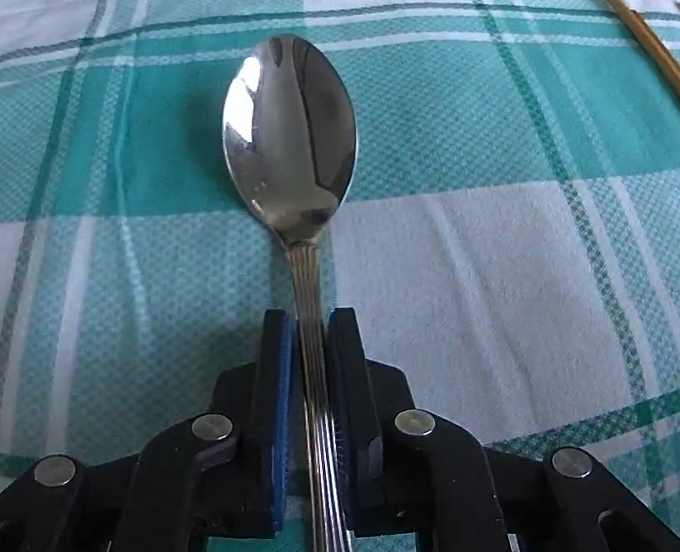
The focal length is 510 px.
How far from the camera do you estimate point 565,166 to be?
0.519 feet

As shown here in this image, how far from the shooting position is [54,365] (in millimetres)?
124

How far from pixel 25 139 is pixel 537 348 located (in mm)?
187

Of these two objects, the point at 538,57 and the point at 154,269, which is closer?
the point at 154,269

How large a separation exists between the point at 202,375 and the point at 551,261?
102mm

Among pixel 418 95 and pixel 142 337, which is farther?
pixel 418 95

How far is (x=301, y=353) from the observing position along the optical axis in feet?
0.418

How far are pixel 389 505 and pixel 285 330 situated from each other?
51mm

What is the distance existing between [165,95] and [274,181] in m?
0.065

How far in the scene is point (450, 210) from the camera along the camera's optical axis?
0.490 feet

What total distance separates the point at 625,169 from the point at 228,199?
0.447ft

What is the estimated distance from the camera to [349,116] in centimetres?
14.3

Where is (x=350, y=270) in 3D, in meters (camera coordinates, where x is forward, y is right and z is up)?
(0.140, 0.003, 0.002)

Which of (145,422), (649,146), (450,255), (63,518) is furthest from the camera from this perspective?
(649,146)

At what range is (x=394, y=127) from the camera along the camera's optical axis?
0.539ft

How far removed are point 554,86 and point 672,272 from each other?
8.4cm

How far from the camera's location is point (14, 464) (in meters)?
0.110

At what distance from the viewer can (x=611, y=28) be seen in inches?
7.73

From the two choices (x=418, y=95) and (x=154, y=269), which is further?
(x=418, y=95)

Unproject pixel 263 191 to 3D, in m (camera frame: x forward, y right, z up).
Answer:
(0.145, -0.022, 0.024)

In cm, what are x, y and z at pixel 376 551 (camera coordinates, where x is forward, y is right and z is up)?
(10.7, 1.0, -6.5)

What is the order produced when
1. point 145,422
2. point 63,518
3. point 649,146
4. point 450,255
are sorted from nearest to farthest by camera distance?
point 63,518
point 145,422
point 450,255
point 649,146

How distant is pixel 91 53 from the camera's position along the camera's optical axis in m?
0.182
